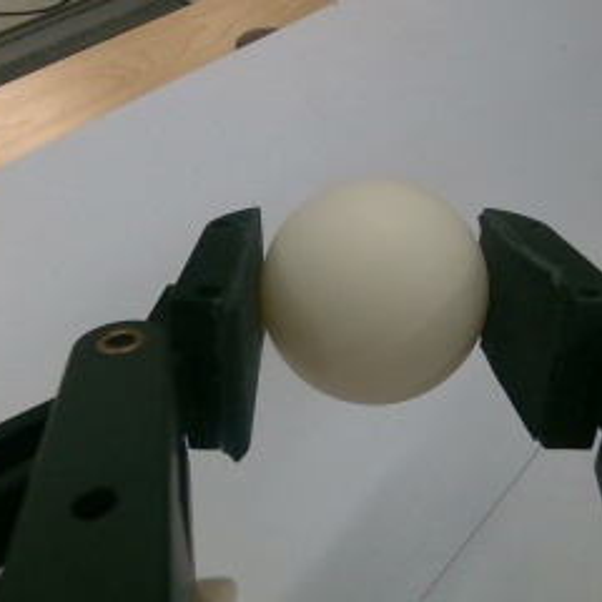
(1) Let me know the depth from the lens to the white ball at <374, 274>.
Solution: Maybe 9.6 cm.
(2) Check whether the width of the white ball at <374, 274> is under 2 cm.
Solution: No
